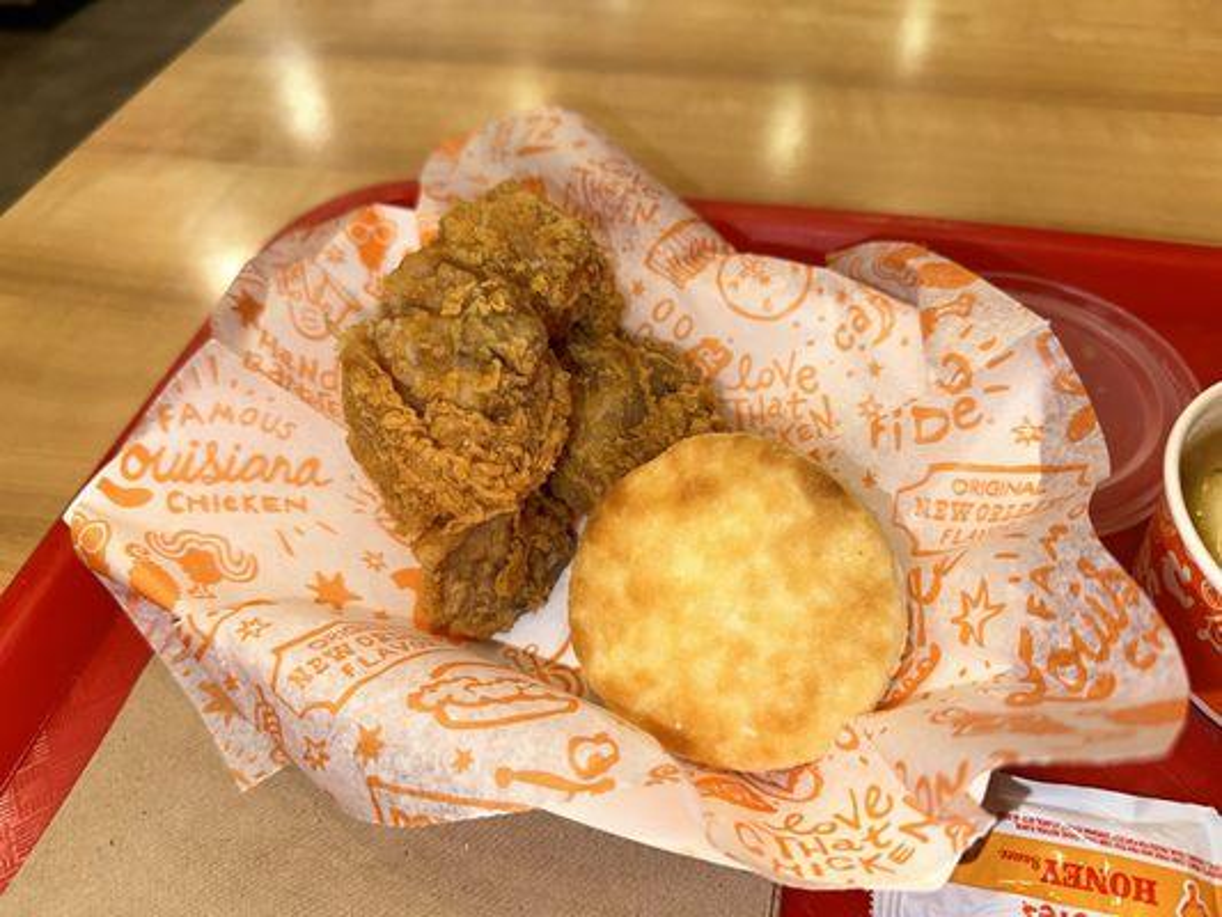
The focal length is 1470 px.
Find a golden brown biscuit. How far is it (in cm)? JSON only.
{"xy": [737, 604], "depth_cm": 33.3}
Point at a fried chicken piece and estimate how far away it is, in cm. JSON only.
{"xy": [505, 404], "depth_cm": 34.0}
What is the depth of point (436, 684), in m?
0.32
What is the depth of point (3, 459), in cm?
42.8
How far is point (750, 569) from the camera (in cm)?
33.6
